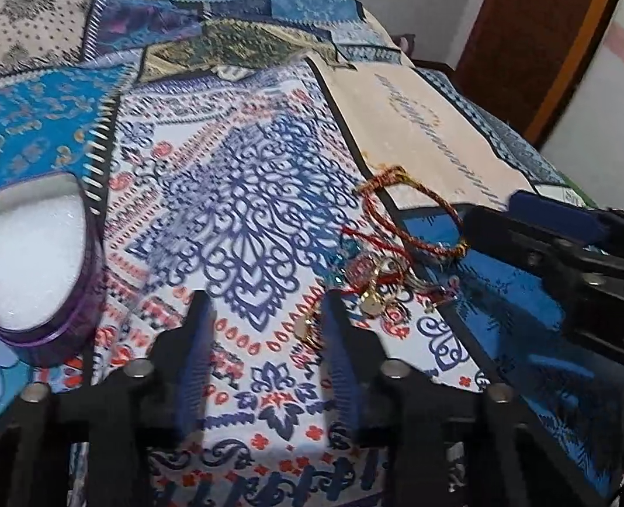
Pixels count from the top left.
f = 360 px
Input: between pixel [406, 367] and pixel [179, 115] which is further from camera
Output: pixel [179, 115]
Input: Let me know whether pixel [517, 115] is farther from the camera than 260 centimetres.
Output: no
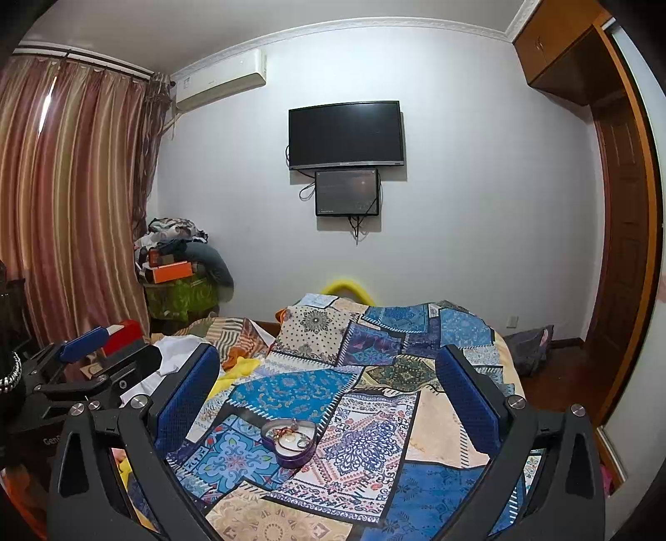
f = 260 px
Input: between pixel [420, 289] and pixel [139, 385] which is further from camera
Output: pixel [420, 289]
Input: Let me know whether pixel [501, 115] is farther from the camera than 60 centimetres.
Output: yes
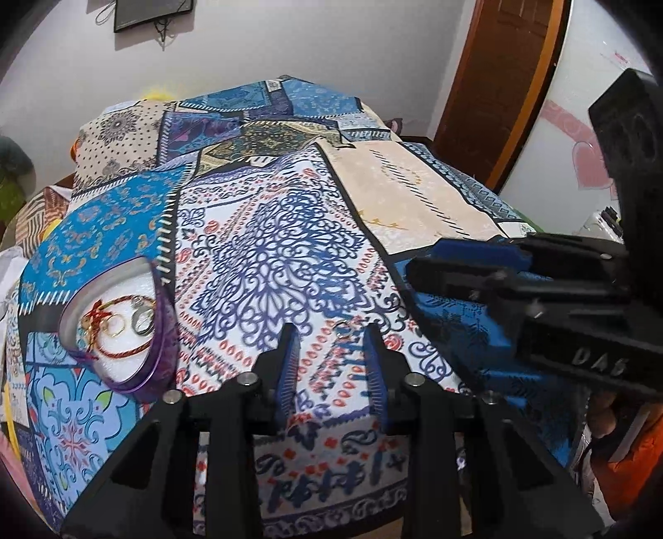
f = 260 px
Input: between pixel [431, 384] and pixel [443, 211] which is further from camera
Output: pixel [443, 211]
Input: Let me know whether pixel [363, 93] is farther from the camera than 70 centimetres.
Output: yes
